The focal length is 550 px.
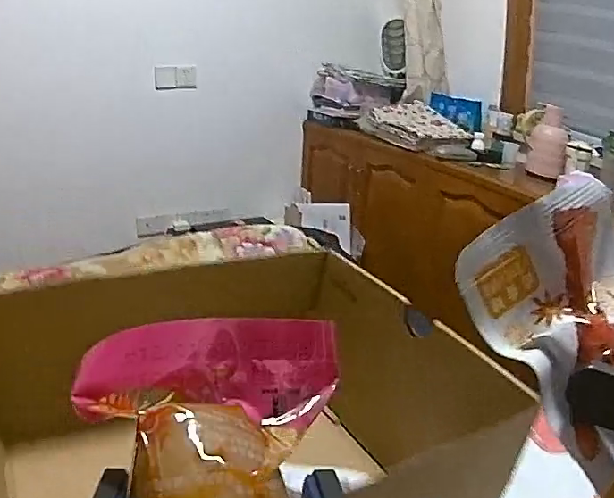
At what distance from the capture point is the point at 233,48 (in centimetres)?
212.3

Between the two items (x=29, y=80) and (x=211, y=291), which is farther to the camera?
(x=29, y=80)

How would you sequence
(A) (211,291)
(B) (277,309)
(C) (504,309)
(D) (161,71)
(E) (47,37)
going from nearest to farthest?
(C) (504,309)
(A) (211,291)
(B) (277,309)
(E) (47,37)
(D) (161,71)

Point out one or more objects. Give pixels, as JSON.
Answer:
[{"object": "open brown cardboard box", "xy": [64, 370]}]

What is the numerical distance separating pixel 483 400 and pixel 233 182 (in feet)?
6.892

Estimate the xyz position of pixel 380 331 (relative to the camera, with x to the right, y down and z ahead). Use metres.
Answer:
(0.054, 0.059, 0.397)

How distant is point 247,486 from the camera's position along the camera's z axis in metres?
0.095

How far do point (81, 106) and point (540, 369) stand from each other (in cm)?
201.6

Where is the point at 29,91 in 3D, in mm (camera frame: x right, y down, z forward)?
(-956, -603, 1740)

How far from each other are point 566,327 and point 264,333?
0.309 ft

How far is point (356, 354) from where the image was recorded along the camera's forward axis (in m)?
0.419

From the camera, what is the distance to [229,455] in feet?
0.326

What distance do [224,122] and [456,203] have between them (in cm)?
100.8

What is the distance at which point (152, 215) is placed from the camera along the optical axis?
2179mm

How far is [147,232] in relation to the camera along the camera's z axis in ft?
7.196

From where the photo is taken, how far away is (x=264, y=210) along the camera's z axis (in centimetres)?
246.9

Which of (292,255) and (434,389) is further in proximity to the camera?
(292,255)

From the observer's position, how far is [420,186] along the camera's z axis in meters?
1.872
